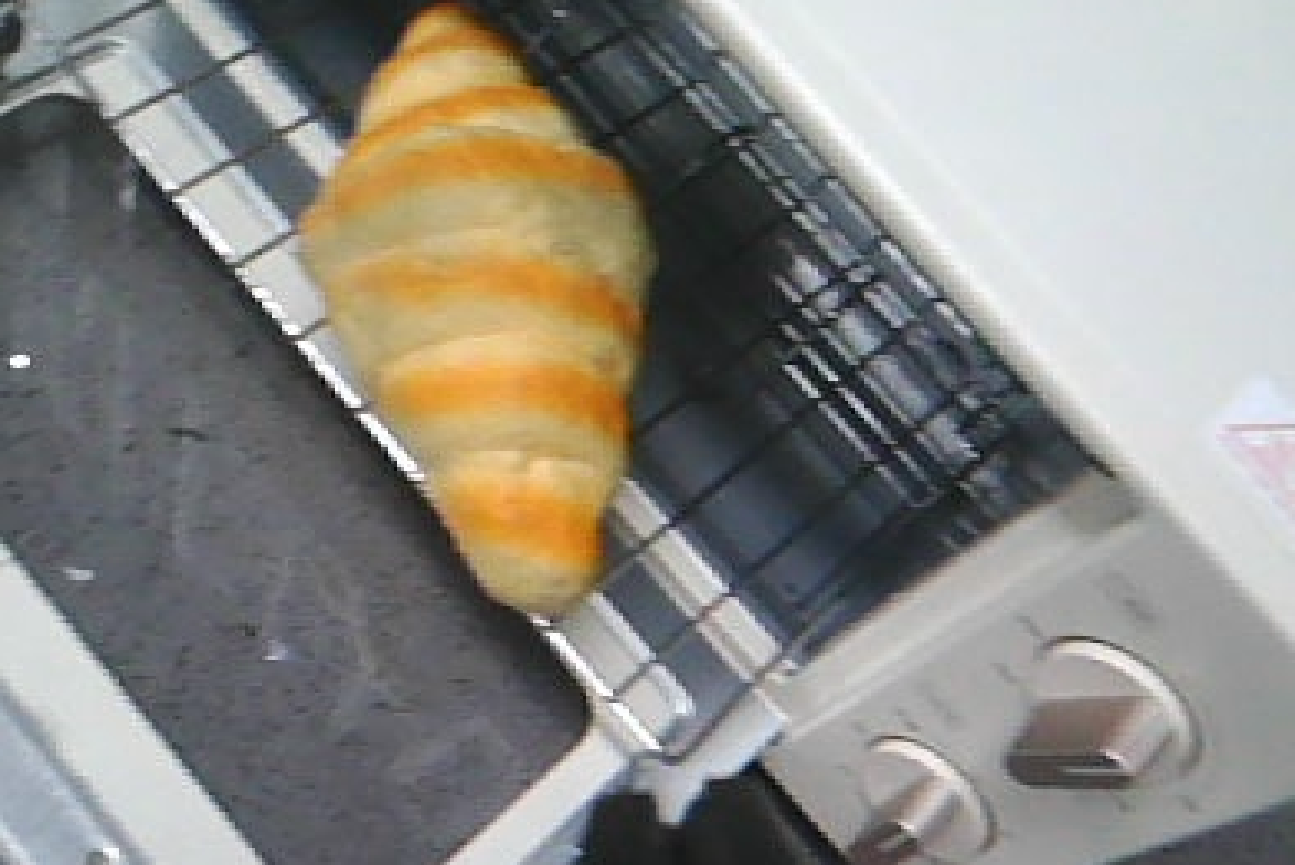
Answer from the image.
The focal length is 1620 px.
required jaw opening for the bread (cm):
7.4
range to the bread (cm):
35.5
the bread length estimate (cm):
11.7
